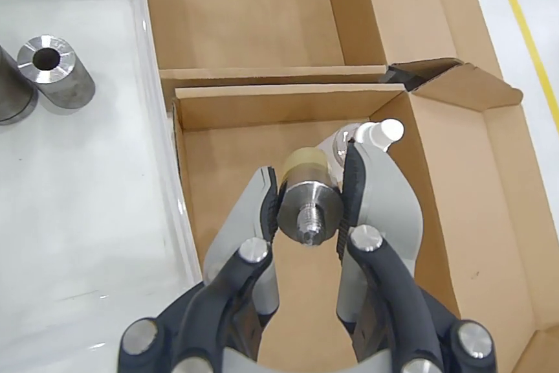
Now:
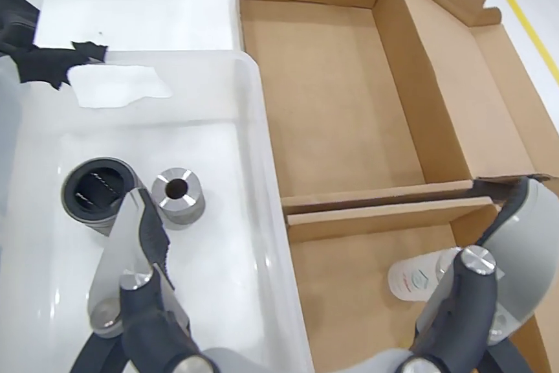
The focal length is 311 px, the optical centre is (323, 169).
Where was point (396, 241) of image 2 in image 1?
[311, 133]
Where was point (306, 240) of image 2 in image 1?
[212, 127]
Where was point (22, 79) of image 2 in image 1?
out of view
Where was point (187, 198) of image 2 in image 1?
[59, 70]
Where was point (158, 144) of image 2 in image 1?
[36, 20]
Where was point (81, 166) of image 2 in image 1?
out of view
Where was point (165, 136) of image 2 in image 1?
[44, 11]
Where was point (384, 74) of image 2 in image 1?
out of view
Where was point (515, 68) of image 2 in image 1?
out of view
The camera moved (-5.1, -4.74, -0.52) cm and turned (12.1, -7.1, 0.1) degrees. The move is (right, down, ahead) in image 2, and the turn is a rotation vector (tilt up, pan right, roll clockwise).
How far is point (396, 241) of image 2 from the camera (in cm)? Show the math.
In image 1: (311, 133)
Lens distortion: small
Corrected for the turn = (311, 133) rotated by (-12.1, 7.1, -0.1) degrees = (350, 199)
Parallax in x = 350 - 396 = -46 px
Pixels from centre = 350 - 323 = 27 px
Depth = (focal length * move right - pixels from centre * move ahead) / parallax = (311 * (-5.1) - 27 * (-0.52)) / (-46) = (-1586.1 - (-14.04)) / (-46) = -1572.06 / (-46) = 34.2 cm
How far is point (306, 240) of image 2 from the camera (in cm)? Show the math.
In image 1: (212, 127)
Lens distortion: small
Corrected for the turn = (212, 127) rotated by (-12.1, 7.1, -0.1) degrees = (254, 194)
Parallax in x = 254 - 306 = -52 px
Pixels from centre = 254 - 323 = -69 px
Depth = (focal length * move right - pixels from centre * move ahead) / parallax = (311 * (-5.1) - (-69) * (-0.52)) / (-52) = (-1586.1 - 35.88) / (-52) = -1621.98 / (-52) = 31.2 cm
